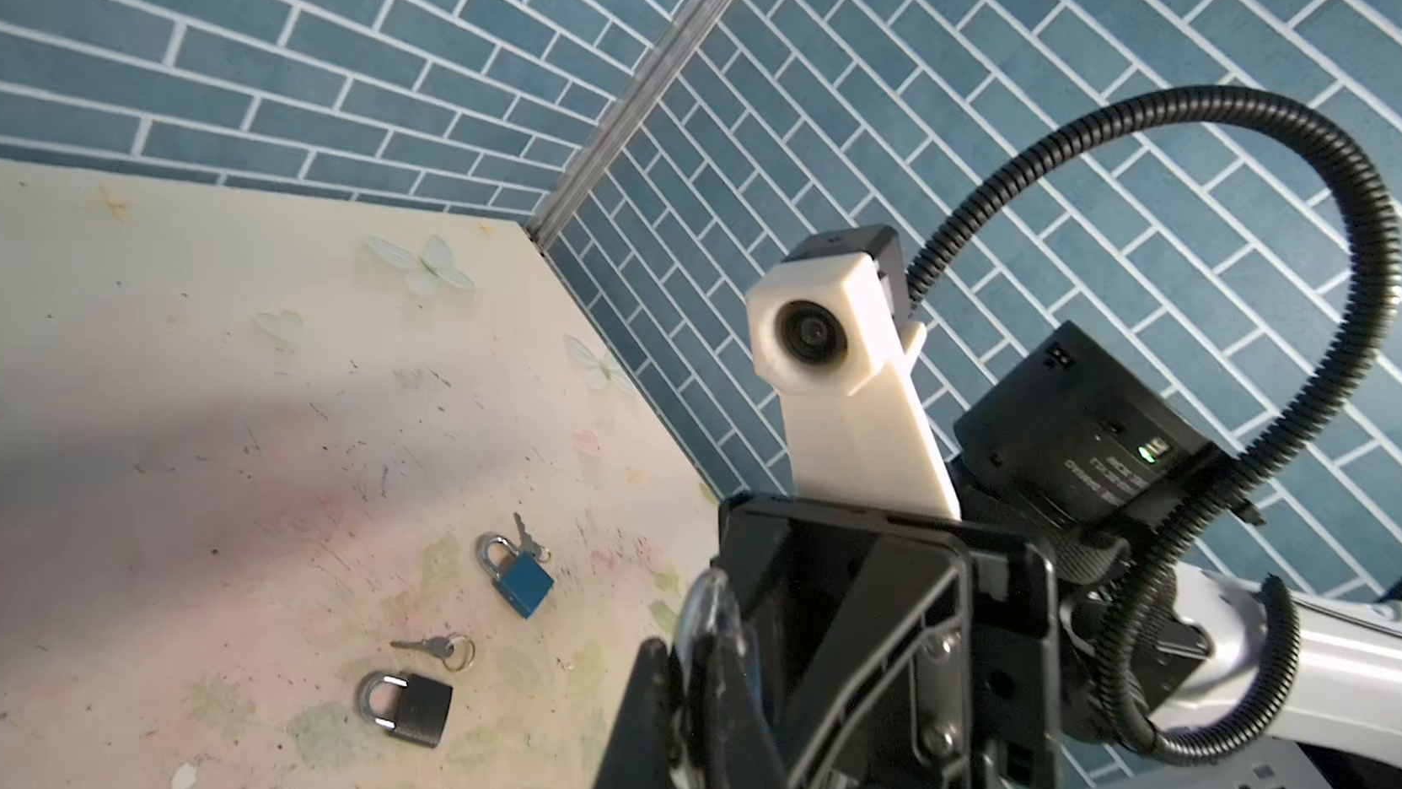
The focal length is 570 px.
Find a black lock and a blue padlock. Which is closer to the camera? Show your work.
Black lock: at (416, 718), depth ≈ 33.9 cm
Blue padlock: at (523, 580), depth ≈ 44.6 cm
Compare the depths: 33.9 < 44.6
Closer to the camera: black lock
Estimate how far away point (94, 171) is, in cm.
43.4
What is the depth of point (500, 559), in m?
0.457
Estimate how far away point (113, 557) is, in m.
0.297
